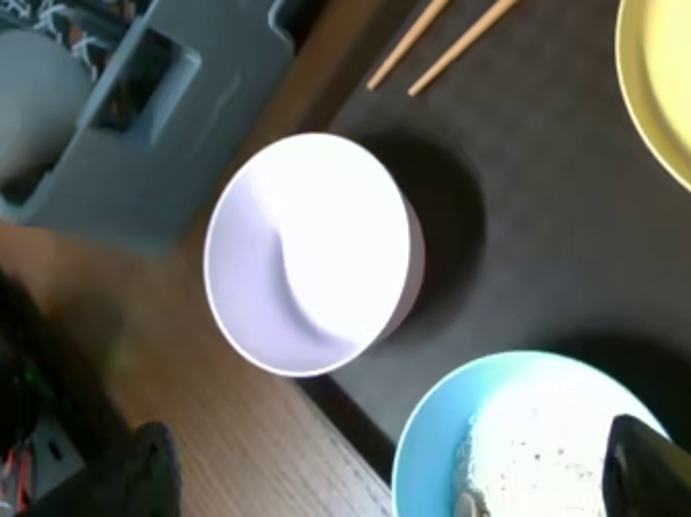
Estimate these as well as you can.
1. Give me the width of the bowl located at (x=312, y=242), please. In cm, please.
12 cm
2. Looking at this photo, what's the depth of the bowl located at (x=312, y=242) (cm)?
37 cm
